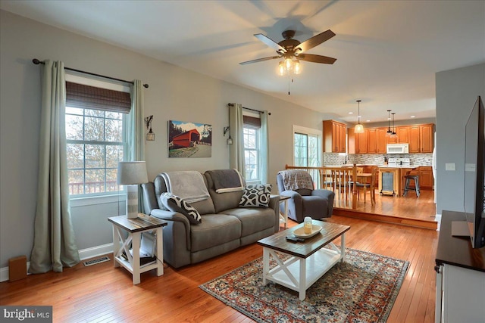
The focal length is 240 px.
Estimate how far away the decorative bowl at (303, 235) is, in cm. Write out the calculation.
Edge pixels: (293, 234), (322, 228)
Physical span ≈ 30.9 cm
Span in the image = √((322 − 293)² + (234 − 228)²) = 30 px
Distance from the camera = focal length × physical span / span in the image = 240 × 30.9 / 30 = 247.2 cm
